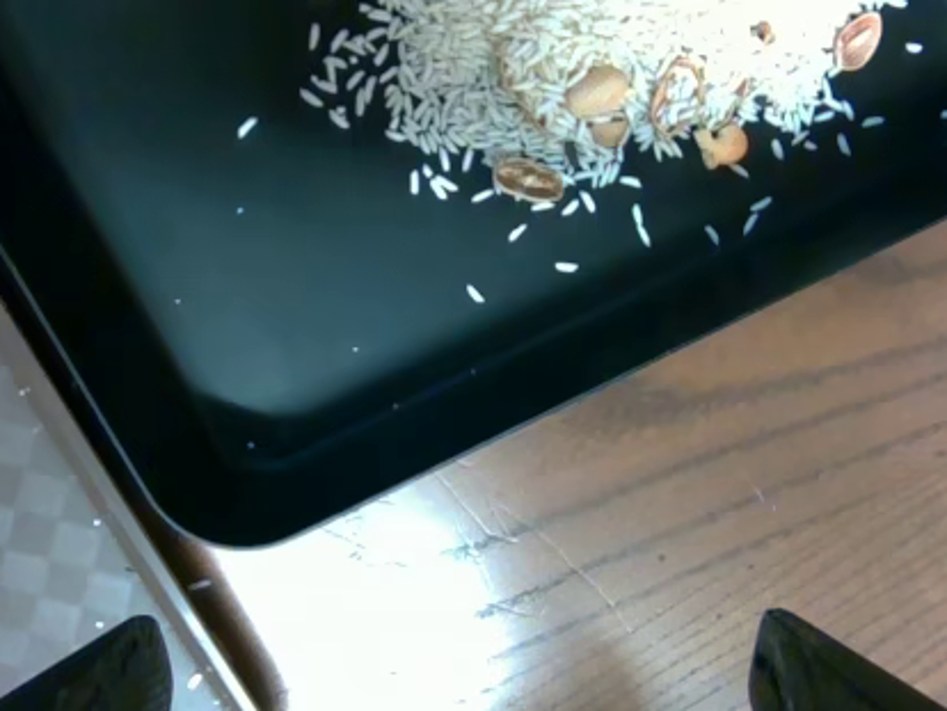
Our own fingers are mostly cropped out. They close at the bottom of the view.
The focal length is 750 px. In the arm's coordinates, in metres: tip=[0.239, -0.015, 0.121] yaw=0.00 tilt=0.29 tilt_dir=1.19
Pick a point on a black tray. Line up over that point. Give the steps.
Black tray: pixel (277, 357)
Going straight down, the gripper lands at: (406, 485)
Gap right in the image ~ -0.035 m
Gap up in the image ~ 0.030 m
Image right, in the arm's axes = (cos(yaw), sin(yaw)) = (cos(0.00), sin(0.00)) = (1.000, 0.000)
Image up, in the arm's axes = (-sin(yaw), cos(yaw)) = (0.000, 1.000)
Move = gap right * image right + gap up * image up = -0.035 * (1.000, 0.000) + 0.030 * (0.000, 1.000) = (-0.035, 0.030) m
Target = tip + move = (0.239, -0.015) + (-0.035, 0.030) = (0.204, 0.015) m
Distance to move = sqrt((-0.035)**2 + 0.030**2) = 0.046 m
Lined up before moving (within 0.02 m)? 0.046 >= 0.02, so no
